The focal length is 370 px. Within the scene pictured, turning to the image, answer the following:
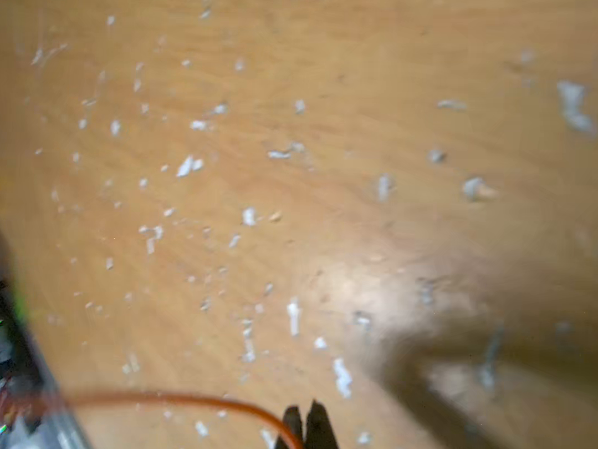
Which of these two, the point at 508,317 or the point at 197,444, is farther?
the point at 197,444

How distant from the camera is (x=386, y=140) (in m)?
0.099

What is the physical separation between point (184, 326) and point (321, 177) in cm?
10.7

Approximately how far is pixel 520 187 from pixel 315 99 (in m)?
0.061

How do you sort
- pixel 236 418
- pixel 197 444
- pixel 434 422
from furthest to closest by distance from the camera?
1. pixel 197 444
2. pixel 236 418
3. pixel 434 422

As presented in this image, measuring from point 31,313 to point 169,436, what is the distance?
0.265 meters

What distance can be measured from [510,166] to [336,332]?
67 millimetres

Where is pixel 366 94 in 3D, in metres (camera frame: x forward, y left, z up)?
(0.101, -0.019, 0.034)

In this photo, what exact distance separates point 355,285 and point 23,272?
15.95 inches

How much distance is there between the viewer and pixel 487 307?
87 mm

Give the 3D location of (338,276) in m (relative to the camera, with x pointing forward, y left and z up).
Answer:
(0.114, -0.012, -0.015)

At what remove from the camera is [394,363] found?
10.4cm

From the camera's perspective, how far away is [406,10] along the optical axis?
0.091 metres

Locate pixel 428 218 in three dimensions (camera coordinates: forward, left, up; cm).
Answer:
(9.4, -3.3, 0.2)

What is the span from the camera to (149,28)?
17.4 centimetres

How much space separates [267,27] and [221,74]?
0.028 m

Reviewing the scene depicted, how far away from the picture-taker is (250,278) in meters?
0.143

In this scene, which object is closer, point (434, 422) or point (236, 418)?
point (434, 422)

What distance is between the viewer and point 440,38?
8.7cm

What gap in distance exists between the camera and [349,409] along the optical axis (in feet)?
0.383

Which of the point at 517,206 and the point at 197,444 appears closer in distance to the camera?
the point at 517,206

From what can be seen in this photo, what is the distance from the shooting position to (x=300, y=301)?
0.415 feet

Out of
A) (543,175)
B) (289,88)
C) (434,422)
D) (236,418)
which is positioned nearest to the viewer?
(543,175)
